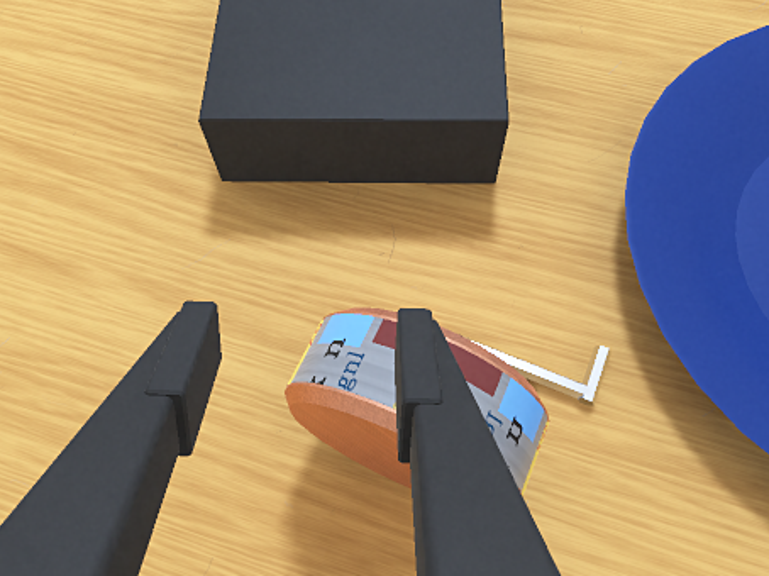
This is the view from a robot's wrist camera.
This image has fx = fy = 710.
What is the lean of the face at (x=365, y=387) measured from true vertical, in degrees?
74
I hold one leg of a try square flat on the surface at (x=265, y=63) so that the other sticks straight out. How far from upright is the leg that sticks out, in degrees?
0
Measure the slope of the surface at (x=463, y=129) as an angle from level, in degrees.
88
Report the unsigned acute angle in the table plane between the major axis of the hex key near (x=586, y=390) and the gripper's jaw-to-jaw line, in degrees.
23
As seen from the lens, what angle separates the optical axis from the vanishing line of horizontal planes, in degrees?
65
